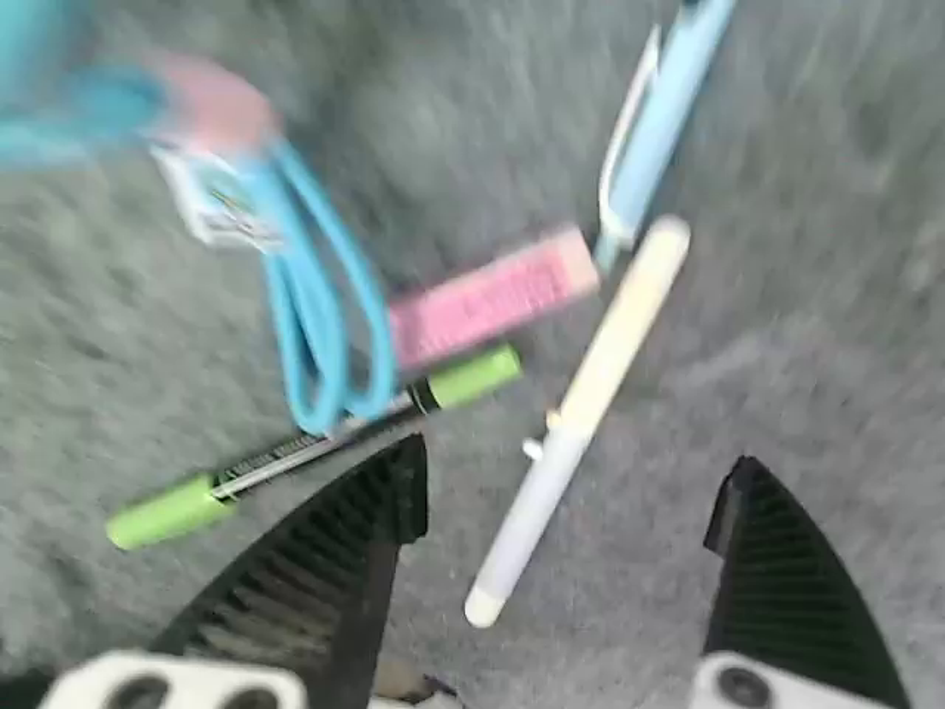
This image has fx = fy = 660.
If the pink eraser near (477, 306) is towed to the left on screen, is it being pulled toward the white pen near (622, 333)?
no
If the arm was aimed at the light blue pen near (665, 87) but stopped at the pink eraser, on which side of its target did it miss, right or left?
left
